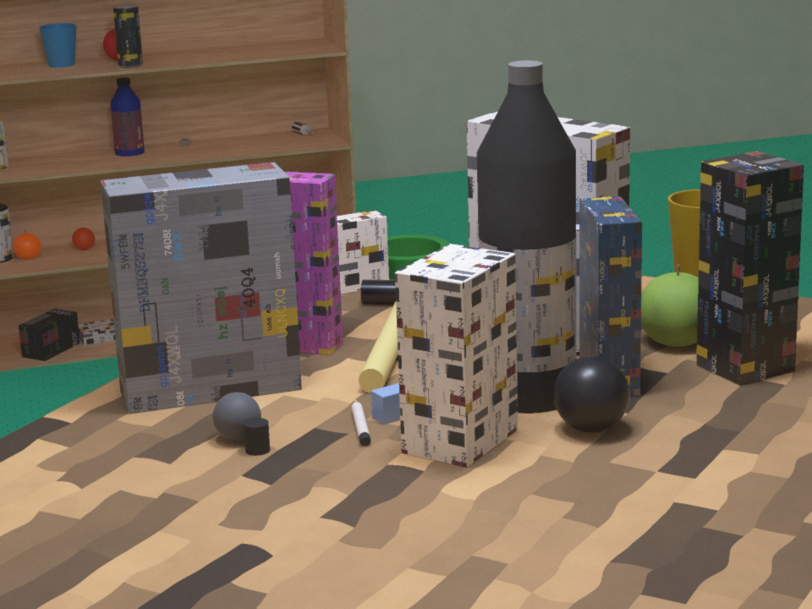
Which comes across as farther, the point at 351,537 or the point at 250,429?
the point at 250,429

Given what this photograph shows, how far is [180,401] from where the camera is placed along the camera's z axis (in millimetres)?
1567

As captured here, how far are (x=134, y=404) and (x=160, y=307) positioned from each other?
96 millimetres

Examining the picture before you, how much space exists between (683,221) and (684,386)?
0.819ft

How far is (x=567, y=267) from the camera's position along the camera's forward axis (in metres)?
1.50

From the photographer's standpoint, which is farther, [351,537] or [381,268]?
[381,268]

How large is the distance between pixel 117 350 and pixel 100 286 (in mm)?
2400

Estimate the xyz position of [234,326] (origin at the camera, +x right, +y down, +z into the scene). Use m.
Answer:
(-0.159, 0.020, 1.560)

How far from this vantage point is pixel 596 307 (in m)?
1.53

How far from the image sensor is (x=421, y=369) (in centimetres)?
141.3

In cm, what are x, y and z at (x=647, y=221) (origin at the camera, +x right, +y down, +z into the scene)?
(67.1, -23.1, 467.9)

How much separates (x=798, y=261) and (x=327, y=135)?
2.42 m

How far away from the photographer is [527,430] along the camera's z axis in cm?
148.8

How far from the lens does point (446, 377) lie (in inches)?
55.19

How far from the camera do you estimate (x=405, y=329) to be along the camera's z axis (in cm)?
140.9

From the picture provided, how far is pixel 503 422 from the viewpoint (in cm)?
146.4

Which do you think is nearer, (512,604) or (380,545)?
(512,604)
